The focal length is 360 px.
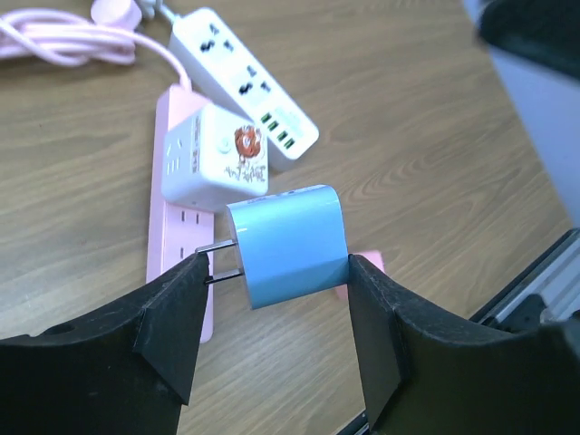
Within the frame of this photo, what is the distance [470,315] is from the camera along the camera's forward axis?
0.415m

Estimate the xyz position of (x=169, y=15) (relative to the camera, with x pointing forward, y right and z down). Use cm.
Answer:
(32.1, -11.2, -18.9)

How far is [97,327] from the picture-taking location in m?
0.075

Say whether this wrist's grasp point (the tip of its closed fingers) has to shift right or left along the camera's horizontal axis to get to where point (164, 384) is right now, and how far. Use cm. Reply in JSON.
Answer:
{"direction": "left", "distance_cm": 2.9}

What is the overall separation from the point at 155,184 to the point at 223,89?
0.108 meters

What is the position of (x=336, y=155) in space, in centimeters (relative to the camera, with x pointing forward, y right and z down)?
(38.3, 4.8, -7.3)

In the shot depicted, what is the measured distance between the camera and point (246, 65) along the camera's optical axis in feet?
1.061

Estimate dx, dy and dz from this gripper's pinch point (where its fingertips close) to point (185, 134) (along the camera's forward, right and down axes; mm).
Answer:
(85, -65, -74)

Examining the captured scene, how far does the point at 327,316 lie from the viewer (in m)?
0.335

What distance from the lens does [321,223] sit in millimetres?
135

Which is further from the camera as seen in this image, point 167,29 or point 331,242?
point 167,29

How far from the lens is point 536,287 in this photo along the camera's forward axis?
47.8 centimetres

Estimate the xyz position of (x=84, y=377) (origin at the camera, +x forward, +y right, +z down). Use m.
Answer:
(0.060, -0.036, 0.027)

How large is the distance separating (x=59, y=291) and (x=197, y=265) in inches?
7.11

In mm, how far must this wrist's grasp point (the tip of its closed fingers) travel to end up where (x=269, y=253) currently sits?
19

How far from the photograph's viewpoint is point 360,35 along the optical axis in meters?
0.443

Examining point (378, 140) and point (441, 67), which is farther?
point (441, 67)

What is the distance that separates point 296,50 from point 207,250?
319 mm

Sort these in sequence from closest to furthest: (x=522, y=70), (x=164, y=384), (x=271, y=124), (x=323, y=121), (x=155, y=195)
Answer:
(x=164, y=384)
(x=155, y=195)
(x=271, y=124)
(x=323, y=121)
(x=522, y=70)

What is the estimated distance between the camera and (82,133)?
0.919 ft

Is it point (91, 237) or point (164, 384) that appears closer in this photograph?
point (164, 384)

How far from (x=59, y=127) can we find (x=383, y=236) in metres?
0.316

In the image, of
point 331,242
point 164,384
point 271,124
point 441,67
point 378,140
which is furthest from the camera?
point 441,67

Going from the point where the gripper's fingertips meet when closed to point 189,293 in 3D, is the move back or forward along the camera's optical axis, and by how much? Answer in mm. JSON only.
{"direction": "back", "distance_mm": 29}

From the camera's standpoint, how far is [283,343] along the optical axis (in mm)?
311

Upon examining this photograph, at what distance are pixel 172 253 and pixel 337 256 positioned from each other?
0.525ft

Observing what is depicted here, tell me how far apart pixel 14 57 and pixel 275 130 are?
0.689 ft
